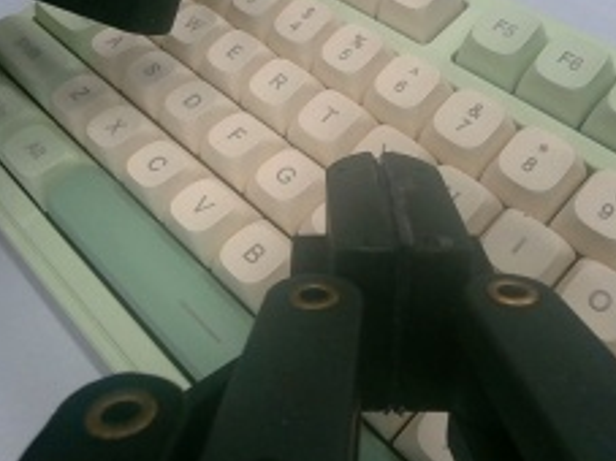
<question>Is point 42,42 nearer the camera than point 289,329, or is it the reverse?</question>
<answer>point 289,329</answer>
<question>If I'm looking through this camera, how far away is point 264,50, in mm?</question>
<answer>about 162 millimeters</answer>
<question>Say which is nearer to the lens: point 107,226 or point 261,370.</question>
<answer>point 261,370</answer>
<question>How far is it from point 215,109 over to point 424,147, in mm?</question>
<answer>about 55 millimeters</answer>
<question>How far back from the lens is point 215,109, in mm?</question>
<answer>about 155 millimeters</answer>
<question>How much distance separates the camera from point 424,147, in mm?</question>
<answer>about 141 millimeters</answer>
